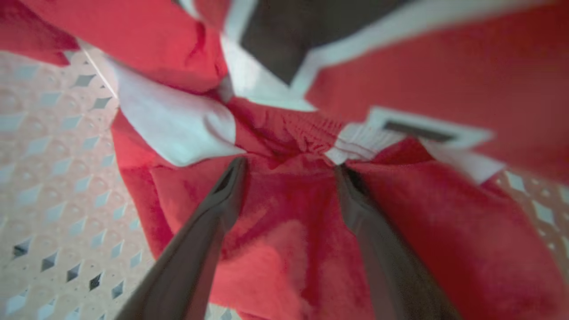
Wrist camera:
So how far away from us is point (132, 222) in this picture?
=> 11.6cm
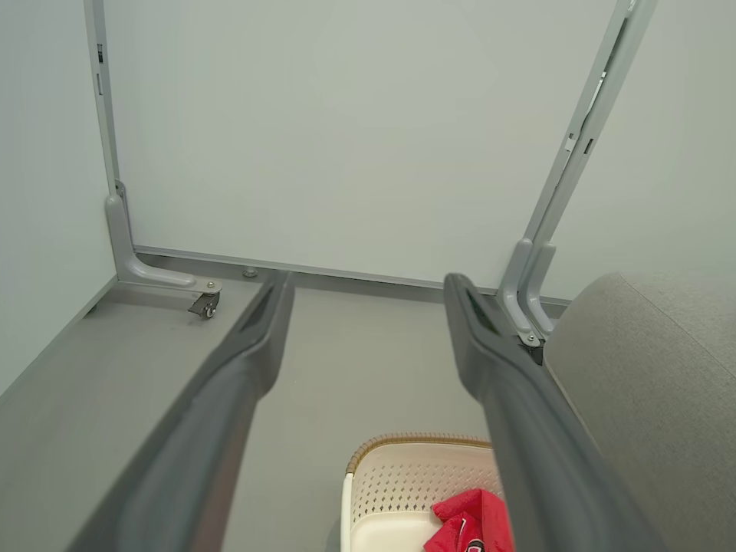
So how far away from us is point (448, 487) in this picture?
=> 54.2cm
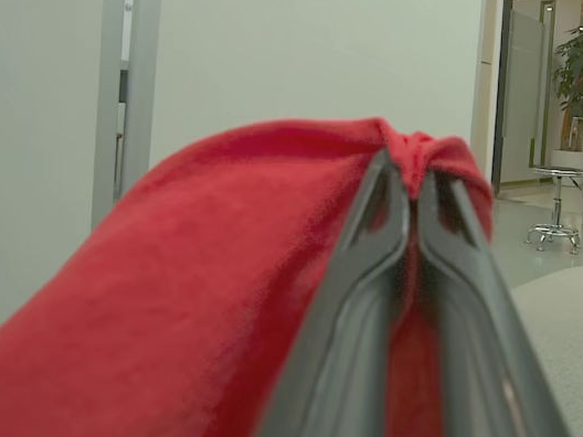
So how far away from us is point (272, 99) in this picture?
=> 102.9cm
